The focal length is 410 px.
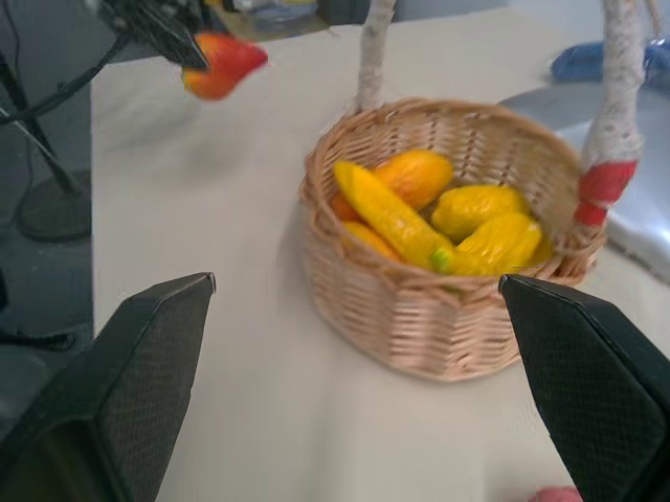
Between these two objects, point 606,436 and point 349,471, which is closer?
point 606,436

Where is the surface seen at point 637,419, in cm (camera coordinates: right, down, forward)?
(4.4, 2.5, 5.8)

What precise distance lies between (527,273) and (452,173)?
0.169 meters

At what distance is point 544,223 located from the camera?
0.306m

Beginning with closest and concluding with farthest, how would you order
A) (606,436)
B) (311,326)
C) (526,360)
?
1. (606,436)
2. (526,360)
3. (311,326)

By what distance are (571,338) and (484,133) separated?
0.292 m

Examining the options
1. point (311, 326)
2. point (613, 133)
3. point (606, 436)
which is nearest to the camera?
point (606, 436)

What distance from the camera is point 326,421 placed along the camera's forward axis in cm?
25.8

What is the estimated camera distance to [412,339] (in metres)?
0.244

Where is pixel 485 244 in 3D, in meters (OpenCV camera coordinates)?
(0.110, -0.003, 0.289)

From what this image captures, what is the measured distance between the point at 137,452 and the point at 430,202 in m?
0.322

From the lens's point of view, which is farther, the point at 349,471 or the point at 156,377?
the point at 349,471

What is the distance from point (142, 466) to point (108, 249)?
13.76 inches

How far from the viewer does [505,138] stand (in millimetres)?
323

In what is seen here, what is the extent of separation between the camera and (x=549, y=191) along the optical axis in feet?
0.999

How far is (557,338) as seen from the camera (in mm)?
77

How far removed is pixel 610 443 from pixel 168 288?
0.080 m

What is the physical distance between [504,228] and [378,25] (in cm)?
16.5

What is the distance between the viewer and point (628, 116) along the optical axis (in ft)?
0.572

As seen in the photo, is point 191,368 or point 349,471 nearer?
point 191,368

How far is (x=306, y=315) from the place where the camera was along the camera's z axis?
0.311 meters

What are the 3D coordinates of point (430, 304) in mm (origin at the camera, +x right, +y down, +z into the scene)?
(54, 30, 217)

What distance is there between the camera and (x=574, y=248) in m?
0.210
